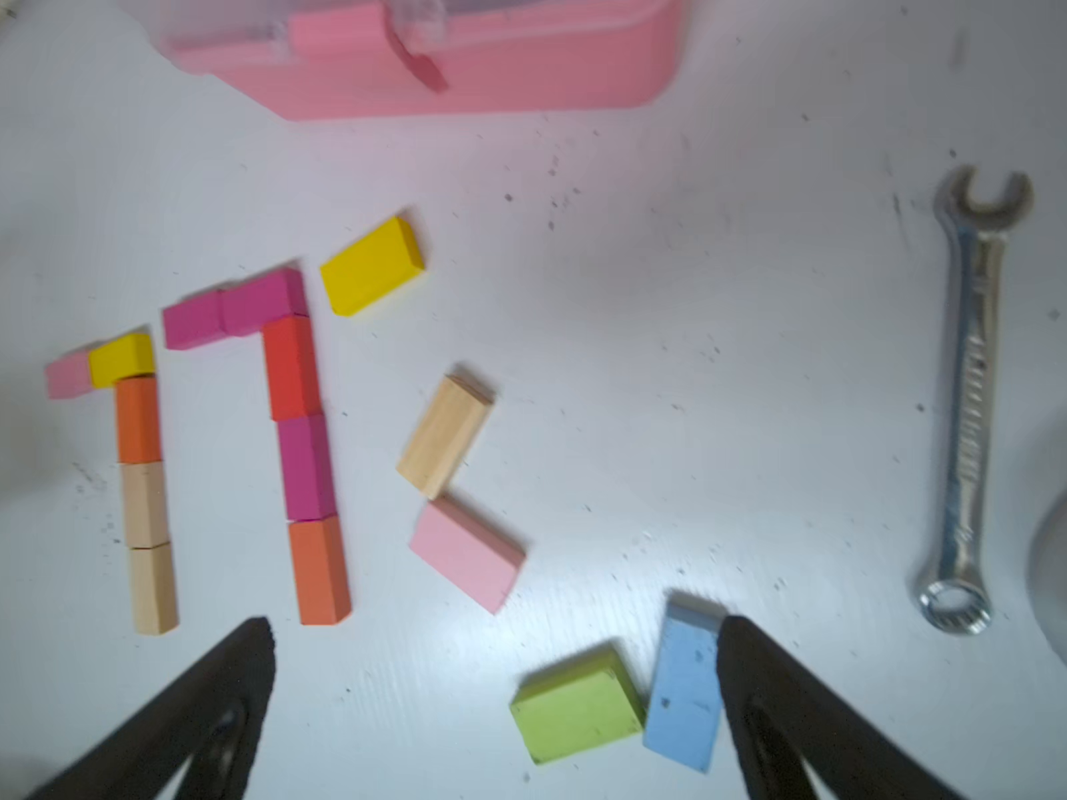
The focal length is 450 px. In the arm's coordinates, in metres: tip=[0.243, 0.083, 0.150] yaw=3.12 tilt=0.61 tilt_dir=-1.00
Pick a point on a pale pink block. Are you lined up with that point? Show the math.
Pale pink block: pixel (469, 554)
Where the gripper would land, going straight down: (591, 510)
Gap right in the picture ≈ -0.063 m
Gap up in the picture ≈ -0.025 m
Picture right, in the arm's axes = (cos(yaw), sin(yaw)) = (cos(3.12), sin(3.12)) = (-1.000, 0.022)
Picture up, in the arm's axes = (-sin(yaw), cos(yaw)) = (-0.022, -1.000)
Move = gap right × picture right + gap up × picture up = -0.063 × (-1.000, 0.022) + (-0.025) × (-0.022, -1.000) = (0.064, 0.024) m
New position = tip + move = (0.243, 0.083) + (0.064, 0.024) = (0.307, 0.107) m
Length of the move = √(0.064² + 0.024²) = 0.068 m
Lined up (within 0.02 m)? 0.068 ≥ 0.02, so no
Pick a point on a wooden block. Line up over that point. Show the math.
Wooden block: pixel (451, 423)
Where the gripper would land, going straight down: (591, 510)
Gap right in the picture ≈ -0.073 m
Gap up in the picture ≈ 0.040 m
Picture right, in the arm's axes = (cos(yaw), sin(yaw)) = (cos(3.12), sin(3.12)) = (-1.000, 0.022)
Picture up, in the arm's axes = (-sin(yaw), cos(yaw)) = (-0.022, -1.000)
Move = gap right × picture right + gap up × picture up = -0.073 × (-1.000, 0.022) + 0.040 × (-0.022, -1.000) = (0.072, -0.042) m
New position = tip + move = (0.243, 0.083) + (0.072, -0.042) = (0.315, 0.041) m
Length of the move = √(0.072² + (-0.042)²) = 0.083 m
Lined up before moving (within 0.02 m)? 0.083 ≥ 0.02, so no
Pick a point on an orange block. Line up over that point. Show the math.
Orange block: pixel (135, 390)
Where the gripper would land, going straight down: (591, 510)
Gap right in the picture ≈ -0.338 m
Gap up in the picture ≈ 0.060 m
Picture right, in the arm's axes = (cos(yaw), sin(yaw)) = (cos(3.12), sin(3.12)) = (-1.000, 0.022)
Picture up, in the arm's axes = (-sin(yaw), cos(yaw)) = (-0.022, -1.000)
Move = gap right × picture right + gap up × picture up = -0.338 × (-1.000, 0.022) + 0.060 × (-0.022, -1.000) = (0.337, -0.067) m
New position = tip + move = (0.243, 0.083) + (0.337, -0.067) = (0.580, 0.016) m
Length of the move = √(0.337² + (-0.067)²) = 0.344 m
Lined up before moving (within 0.02 m)? 0.344 ≥ 0.02, so no
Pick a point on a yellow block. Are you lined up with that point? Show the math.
Yellow block: pixel (380, 262)
Where the gripper would land, going straight down: (591, 510)
Gap right in the picture ≈ -0.116 m
Gap up in the picture ≈ 0.127 m
Picture right, in the arm's axes = (cos(yaw), sin(yaw)) = (cos(3.12), sin(3.12)) = (-1.000, 0.022)
Picture up, in the arm's axes = (-sin(yaw), cos(yaw)) = (-0.022, -1.000)
Move = gap right × picture right + gap up × picture up = -0.116 × (-1.000, 0.022) + 0.127 × (-0.022, -1.000) = (0.113, -0.130) m
New position = tip + move = (0.243, 0.083) + (0.113, -0.130) = (0.356, -0.047) m
Length of the move = √(0.113² + (-0.130)²) = 0.172 m
Lined up (within 0.02 m)? 0.172 ≥ 0.02, so no
